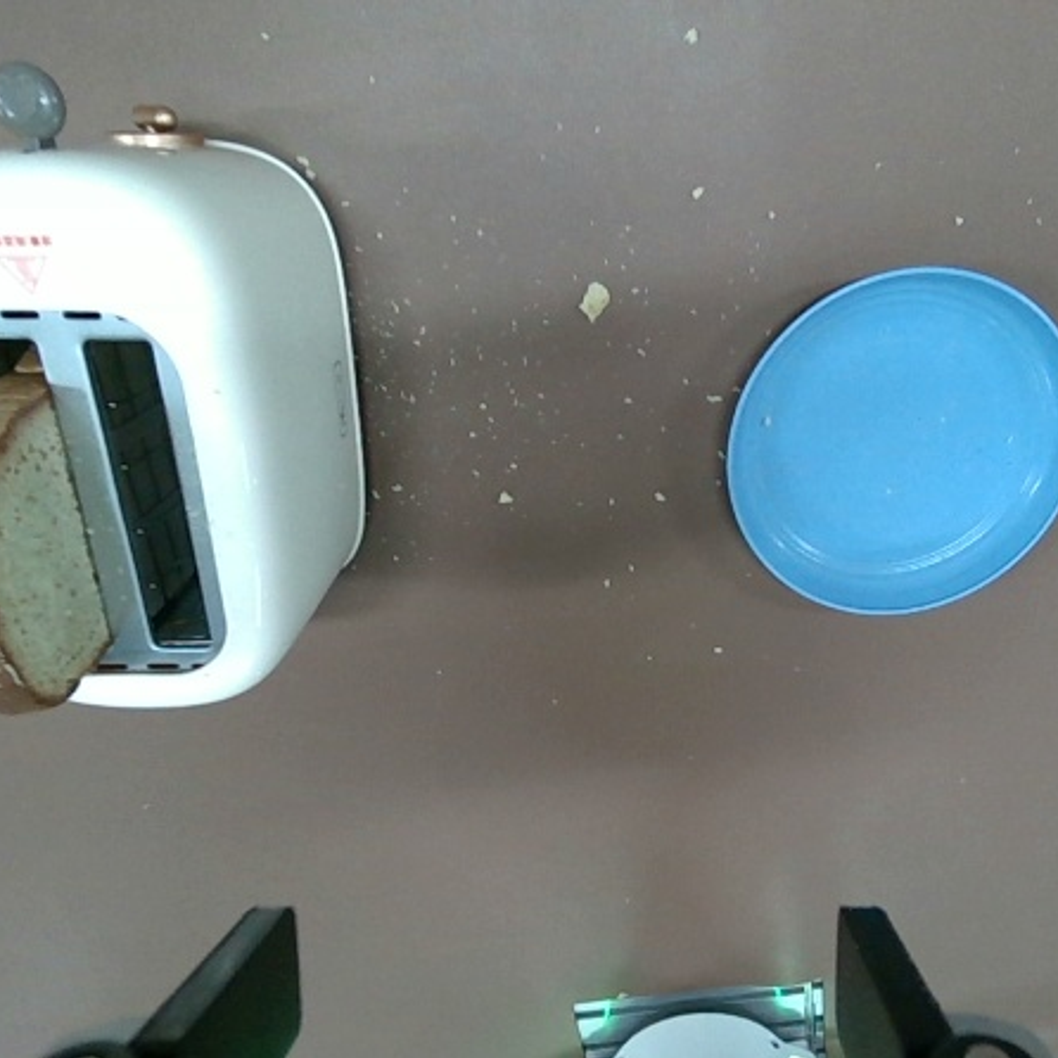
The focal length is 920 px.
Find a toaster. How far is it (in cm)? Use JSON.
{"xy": [164, 266], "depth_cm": 32.1}
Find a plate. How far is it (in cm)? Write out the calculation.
Pixel: (909, 425)
Edges: (773, 574), (1038, 309)
Size in pixels = √((1038 − 773)² + (574 − 309)²) = 375 px
Actual size ≈ 19.8 cm
Distance = focal length × actual size ÷ size in pixels = 920 × 19.8 ÷ 375 = 48.6 cm
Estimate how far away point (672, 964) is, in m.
0.697
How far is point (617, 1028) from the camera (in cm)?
72.5
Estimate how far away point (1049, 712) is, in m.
0.607
